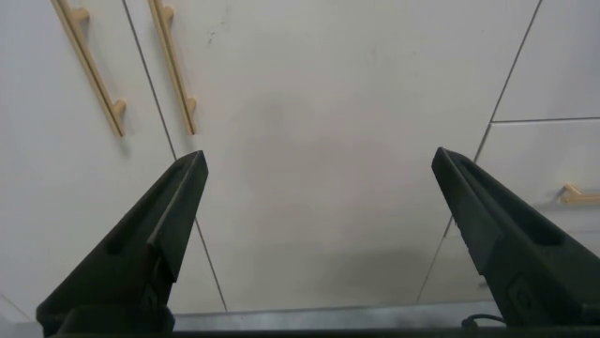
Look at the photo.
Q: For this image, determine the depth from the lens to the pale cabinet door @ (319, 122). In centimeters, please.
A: 37 centimeters
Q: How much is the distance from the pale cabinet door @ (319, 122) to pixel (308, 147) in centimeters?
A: 4 centimeters
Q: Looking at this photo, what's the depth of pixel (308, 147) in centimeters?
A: 39 centimeters
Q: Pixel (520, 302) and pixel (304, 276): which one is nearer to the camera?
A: pixel (520, 302)
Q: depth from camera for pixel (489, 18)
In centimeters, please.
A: 30 centimeters
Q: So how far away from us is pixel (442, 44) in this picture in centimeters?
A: 31 centimeters
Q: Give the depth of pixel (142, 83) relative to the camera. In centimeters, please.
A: 33 centimeters
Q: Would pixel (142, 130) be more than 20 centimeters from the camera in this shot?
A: yes
